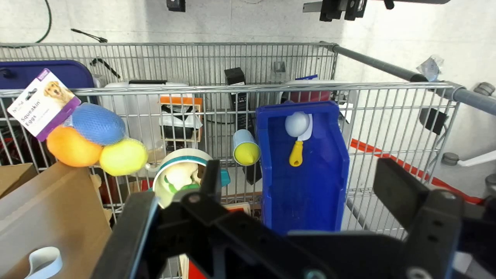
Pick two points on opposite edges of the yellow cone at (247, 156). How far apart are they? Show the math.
Real span: about 4.0 cm
Edge pixels: (247, 142), (247, 165)
Span in pixels = 165 - 142 = 23 px
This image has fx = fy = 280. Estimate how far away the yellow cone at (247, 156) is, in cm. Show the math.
Distance = focal length * real span / span in pixels = 280 * 4.0 / 23 = 48.7 cm
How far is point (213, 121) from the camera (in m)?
1.256
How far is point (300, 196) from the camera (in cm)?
61.8
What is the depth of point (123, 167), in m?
0.491
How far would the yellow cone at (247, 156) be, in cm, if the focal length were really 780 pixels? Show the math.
Distance = focal length * real span / span in pixels = 780 * 4.0 / 23 = 135.7 cm
